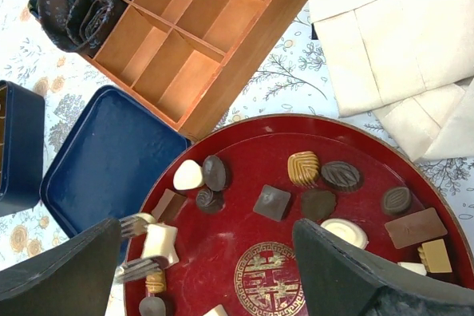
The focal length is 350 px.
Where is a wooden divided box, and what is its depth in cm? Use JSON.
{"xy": [199, 48], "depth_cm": 38.1}
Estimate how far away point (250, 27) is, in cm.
32.7
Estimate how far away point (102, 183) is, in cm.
43.9
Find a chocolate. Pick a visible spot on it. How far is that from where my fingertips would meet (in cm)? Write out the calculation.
Where the fingertips would meet: pixel (206, 226), depth: about 14.9 cm
Chocolate: pixel (417, 227), depth: about 25.4 cm
Forward = object depth - fingertip depth = 25.4 - 14.9 = 10.5 cm
Right of the fingertips: about 15.6 cm
Down from the fingertips: about 1.5 cm
Straight-line distance = sqrt(forward^2 + right^2 + down^2) = sqrt(10.5^2 + 15.6^2 + 1.5^2) = 18.9 cm
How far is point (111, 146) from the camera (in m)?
0.446
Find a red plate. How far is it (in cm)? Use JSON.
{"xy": [223, 249], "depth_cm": 34.0}
